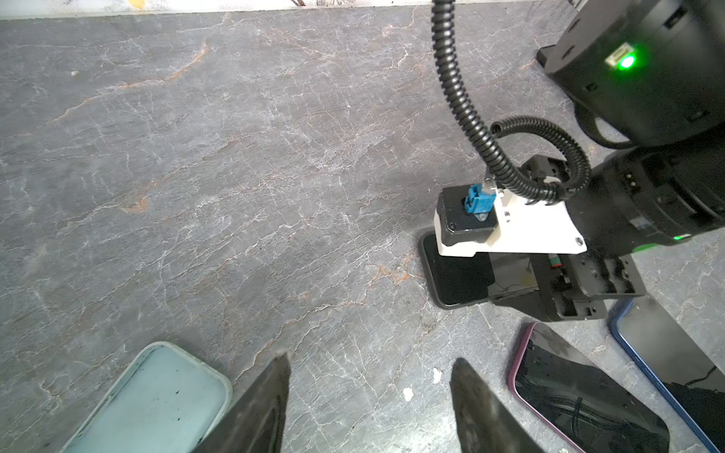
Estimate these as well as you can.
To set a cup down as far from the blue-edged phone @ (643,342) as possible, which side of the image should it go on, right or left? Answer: Left
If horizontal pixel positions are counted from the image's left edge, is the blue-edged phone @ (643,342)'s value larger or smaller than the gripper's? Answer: Larger
